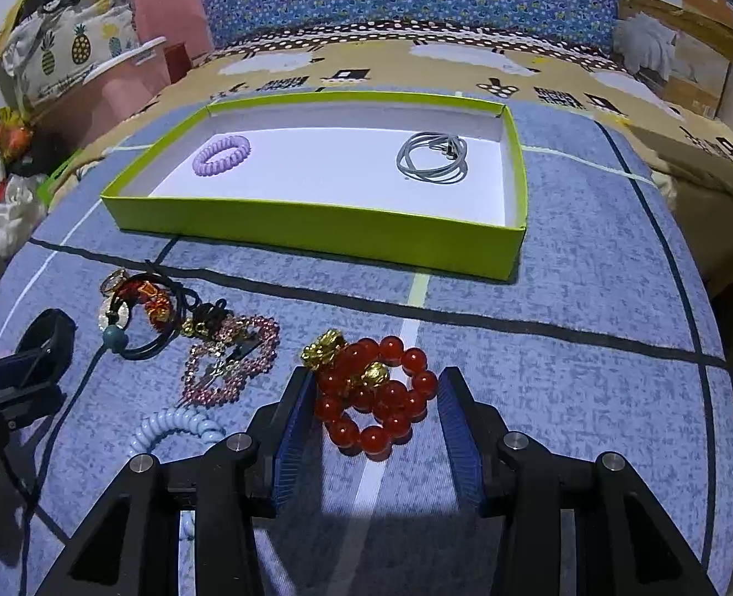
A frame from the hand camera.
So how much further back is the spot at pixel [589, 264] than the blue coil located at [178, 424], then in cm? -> 3.6 cm
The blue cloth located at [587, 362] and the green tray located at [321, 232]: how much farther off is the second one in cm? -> 3.6 cm
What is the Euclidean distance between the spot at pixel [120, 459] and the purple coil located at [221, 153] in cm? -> 24.7 cm
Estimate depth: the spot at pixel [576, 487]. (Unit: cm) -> 6.0 cm
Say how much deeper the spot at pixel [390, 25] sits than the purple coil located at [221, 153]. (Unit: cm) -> 68.2 cm
